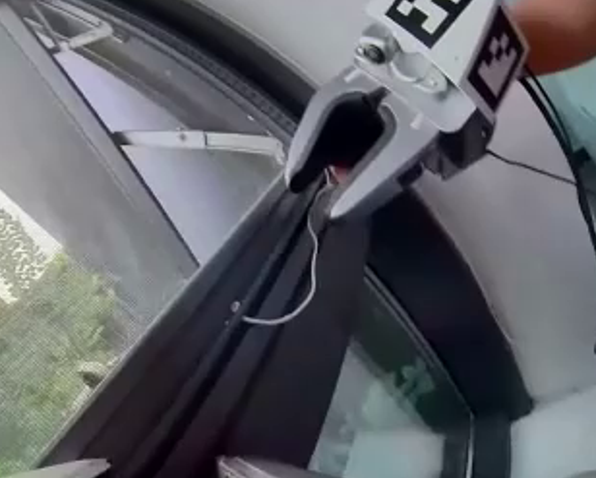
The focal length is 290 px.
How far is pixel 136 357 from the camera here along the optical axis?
0.105m

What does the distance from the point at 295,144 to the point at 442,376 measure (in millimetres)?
566

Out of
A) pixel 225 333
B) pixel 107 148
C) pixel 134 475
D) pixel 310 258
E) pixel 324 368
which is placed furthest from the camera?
pixel 107 148

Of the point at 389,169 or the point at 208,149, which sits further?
the point at 208,149

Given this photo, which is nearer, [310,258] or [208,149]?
[310,258]

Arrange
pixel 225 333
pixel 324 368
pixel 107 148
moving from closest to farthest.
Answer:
pixel 225 333, pixel 324 368, pixel 107 148

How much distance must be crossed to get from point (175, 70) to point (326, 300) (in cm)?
40.7

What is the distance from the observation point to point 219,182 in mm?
523

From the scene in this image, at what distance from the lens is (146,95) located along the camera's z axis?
467mm

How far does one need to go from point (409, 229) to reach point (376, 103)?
295 millimetres

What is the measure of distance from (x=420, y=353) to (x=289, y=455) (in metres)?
0.519

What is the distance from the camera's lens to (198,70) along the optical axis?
0.393 m

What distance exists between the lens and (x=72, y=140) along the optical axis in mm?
453

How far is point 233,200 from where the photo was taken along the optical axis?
0.539 m

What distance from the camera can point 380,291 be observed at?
0.551 m

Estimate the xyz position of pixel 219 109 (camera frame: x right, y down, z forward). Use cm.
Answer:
(-10.8, -20.7, 45.4)

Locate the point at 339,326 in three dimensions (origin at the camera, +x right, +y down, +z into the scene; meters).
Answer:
(0.036, 0.068, 0.242)

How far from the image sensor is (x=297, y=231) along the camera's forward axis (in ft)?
0.824

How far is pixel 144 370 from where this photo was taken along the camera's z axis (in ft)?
0.342

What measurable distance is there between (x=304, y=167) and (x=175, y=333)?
0.581 ft

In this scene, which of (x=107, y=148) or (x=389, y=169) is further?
(x=107, y=148)

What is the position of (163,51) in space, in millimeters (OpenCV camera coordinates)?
(-167, -286, 385)

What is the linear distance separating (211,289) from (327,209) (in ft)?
0.373
